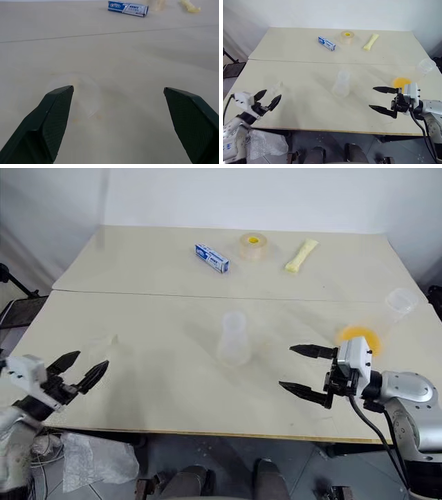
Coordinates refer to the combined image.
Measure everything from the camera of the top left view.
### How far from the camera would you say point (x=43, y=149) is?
I'd estimate 0.060 metres.

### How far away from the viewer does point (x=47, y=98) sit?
0.071 metres or so.

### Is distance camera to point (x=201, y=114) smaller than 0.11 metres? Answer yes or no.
Yes

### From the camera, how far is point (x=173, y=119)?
Roughly 0.090 metres from the viewpoint.

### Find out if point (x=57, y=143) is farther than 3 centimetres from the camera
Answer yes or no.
Yes

